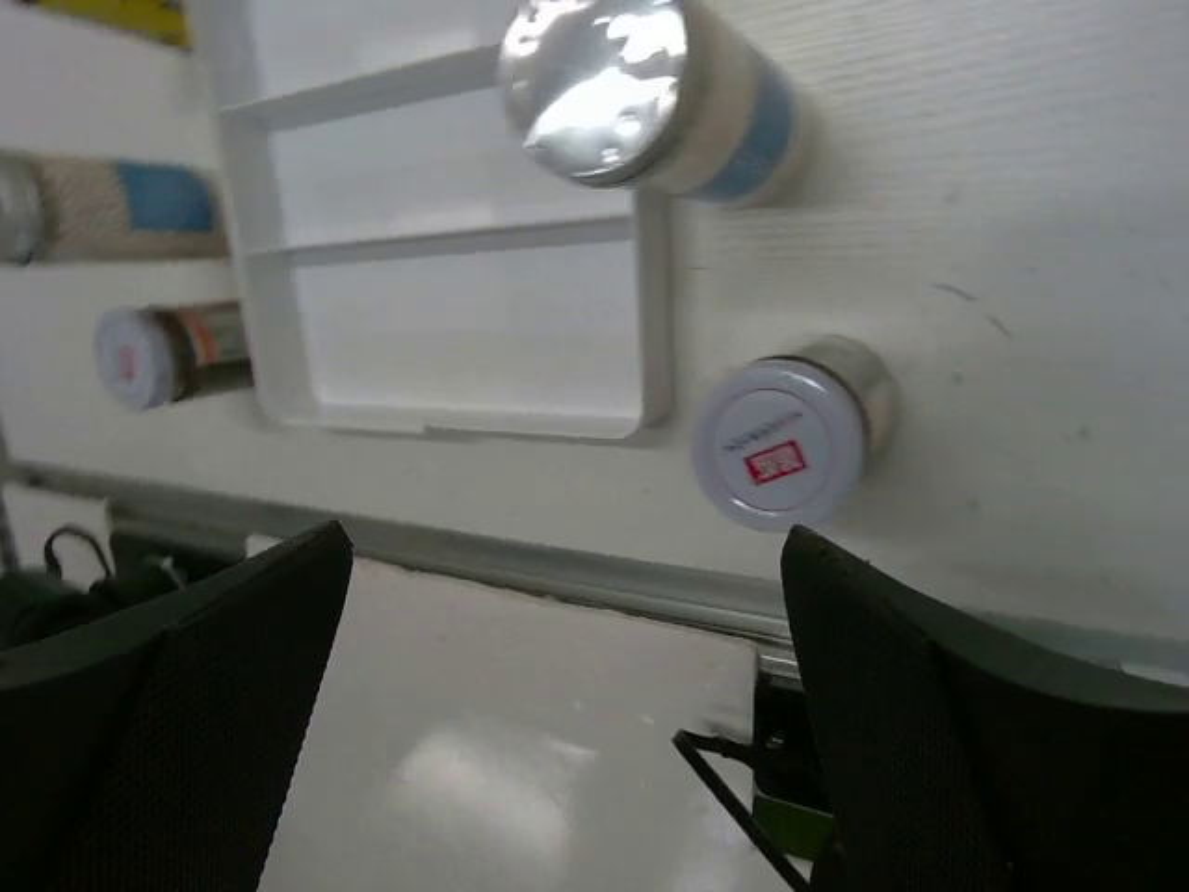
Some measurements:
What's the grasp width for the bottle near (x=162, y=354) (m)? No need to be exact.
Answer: The bottle near (x=162, y=354): about 0.05 m.
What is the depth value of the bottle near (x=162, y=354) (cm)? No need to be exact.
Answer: Roughly 42 cm.
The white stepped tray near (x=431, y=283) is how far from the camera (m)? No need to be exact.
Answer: The camera is 0.42 m from the white stepped tray near (x=431, y=283).
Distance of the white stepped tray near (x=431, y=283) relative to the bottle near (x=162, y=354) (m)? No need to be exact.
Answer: Approximately 0.17 m.
